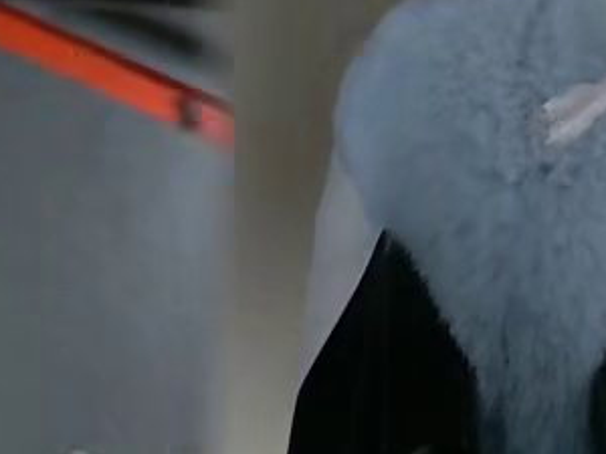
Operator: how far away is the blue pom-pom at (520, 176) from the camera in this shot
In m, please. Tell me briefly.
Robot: The blue pom-pom at (520, 176) sits 0.067 meters from the camera.
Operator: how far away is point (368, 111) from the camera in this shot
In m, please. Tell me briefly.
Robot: Point (368, 111) sits 0.078 meters from the camera.
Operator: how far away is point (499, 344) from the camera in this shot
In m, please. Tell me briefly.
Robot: Point (499, 344) sits 0.065 meters from the camera.
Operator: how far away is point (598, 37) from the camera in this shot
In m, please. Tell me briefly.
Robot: Point (598, 37) sits 0.074 meters from the camera.
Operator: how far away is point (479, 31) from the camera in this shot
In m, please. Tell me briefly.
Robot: Point (479, 31) sits 0.075 meters from the camera.
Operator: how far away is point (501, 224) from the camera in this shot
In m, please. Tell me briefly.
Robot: Point (501, 224) sits 0.066 meters from the camera.
